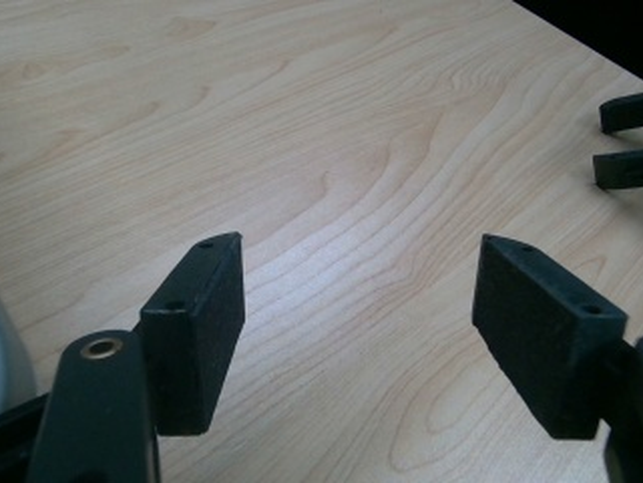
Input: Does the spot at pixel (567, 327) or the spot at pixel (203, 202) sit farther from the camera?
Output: the spot at pixel (203, 202)
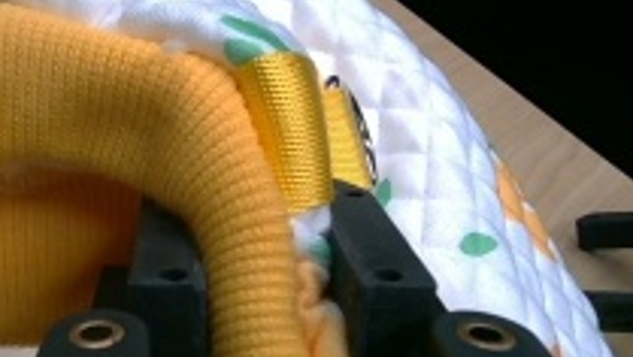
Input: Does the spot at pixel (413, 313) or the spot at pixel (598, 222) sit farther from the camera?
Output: the spot at pixel (598, 222)
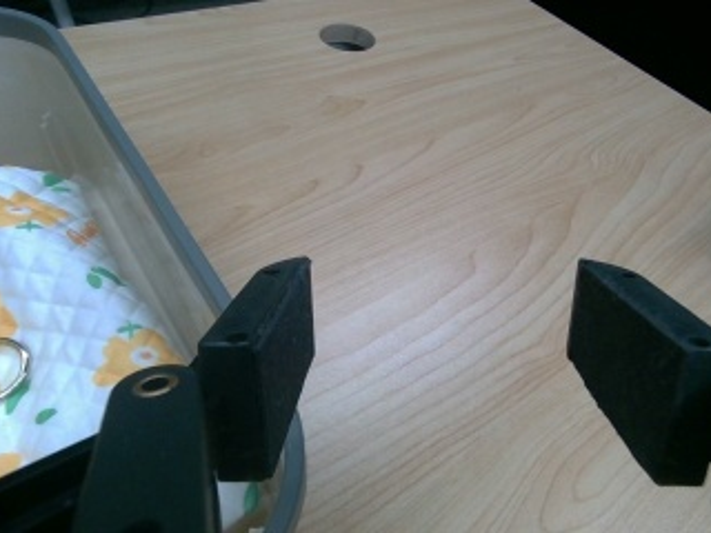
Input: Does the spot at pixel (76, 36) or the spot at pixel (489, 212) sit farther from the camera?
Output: the spot at pixel (76, 36)
